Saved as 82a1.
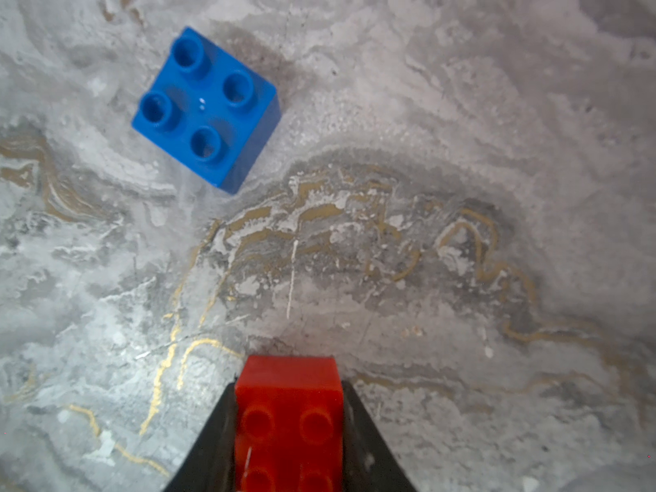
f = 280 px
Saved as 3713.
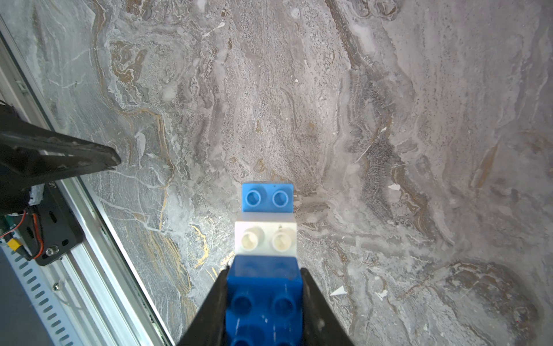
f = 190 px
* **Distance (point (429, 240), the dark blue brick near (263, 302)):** 9.3 inches
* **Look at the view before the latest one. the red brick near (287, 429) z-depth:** 3.0 inches
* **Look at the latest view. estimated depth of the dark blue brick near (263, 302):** 3.1 inches
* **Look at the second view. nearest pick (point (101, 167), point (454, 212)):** Point (101, 167)
